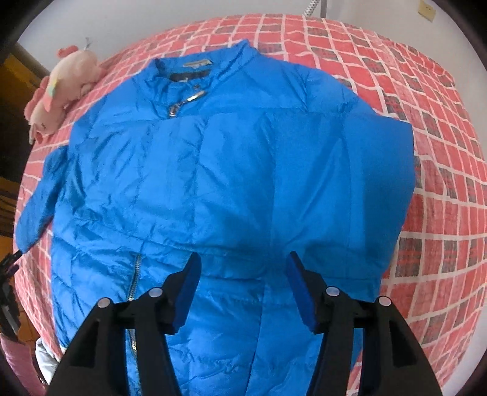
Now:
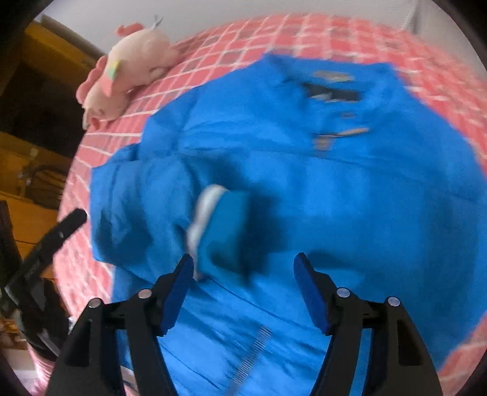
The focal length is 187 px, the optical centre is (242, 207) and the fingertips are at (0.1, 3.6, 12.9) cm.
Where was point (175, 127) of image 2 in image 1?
[89, 126]
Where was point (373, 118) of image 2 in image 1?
[216, 81]
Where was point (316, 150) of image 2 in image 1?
[169, 117]
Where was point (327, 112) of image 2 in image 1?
[180, 88]
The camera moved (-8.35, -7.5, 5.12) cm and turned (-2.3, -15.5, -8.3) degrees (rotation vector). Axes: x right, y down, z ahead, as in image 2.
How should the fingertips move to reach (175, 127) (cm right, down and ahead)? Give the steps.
Same point in image 1: (89, 126)
Lens distortion: too large to triangulate
Depth by eye ≈ 21.0 cm
Right of the camera ≈ -8.5 cm
Down from the camera ≈ -10.2 cm
From the fingertips = (right, down, depth) − fingertips = (-8.5, -10.2, 21.0) − (0.1, 3.6, 12.9) = (-8.6, -13.8, 8.1) cm
Would the fingertips close on that exact spot? no
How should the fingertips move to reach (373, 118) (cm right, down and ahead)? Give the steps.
Same point in image 1: (216, 81)
Lens distortion: too large to triangulate
Depth by eye ≈ 13.0 cm
Right of the camera ≈ 12.4 cm
Down from the camera ≈ -8.5 cm
From the fingertips = (right, down, depth) − fingertips = (12.4, -8.5, 13.0) − (0.1, 3.6, 12.9) = (12.3, -12.1, 0.1) cm
Would the fingertips close on that exact spot? no
